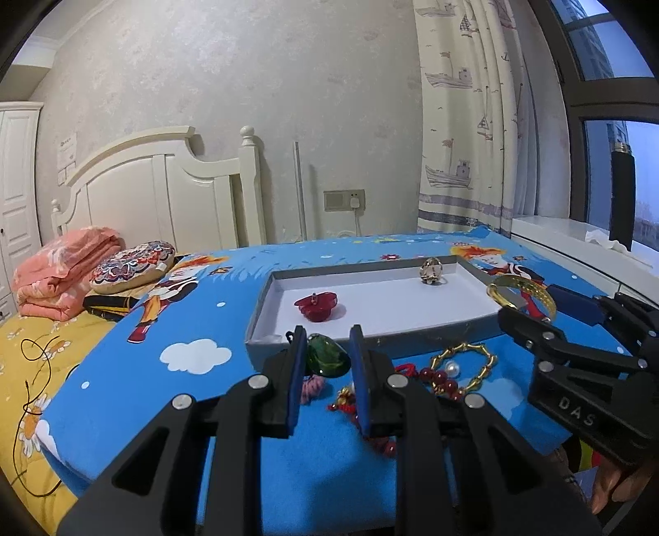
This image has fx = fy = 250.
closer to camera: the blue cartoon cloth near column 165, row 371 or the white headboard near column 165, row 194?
The blue cartoon cloth is closest.
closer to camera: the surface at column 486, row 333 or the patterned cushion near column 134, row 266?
The surface at column 486, row 333 is closest.
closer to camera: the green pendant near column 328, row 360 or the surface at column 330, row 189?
The green pendant near column 328, row 360 is closest.
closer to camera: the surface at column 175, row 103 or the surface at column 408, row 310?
The surface at column 408, row 310 is closest.
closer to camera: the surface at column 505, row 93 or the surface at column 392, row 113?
The surface at column 505, row 93 is closest.
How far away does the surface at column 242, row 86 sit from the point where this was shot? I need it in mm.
852 mm from the camera.
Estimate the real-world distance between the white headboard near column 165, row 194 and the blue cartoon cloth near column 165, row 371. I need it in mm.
Looks like 1048 mm.
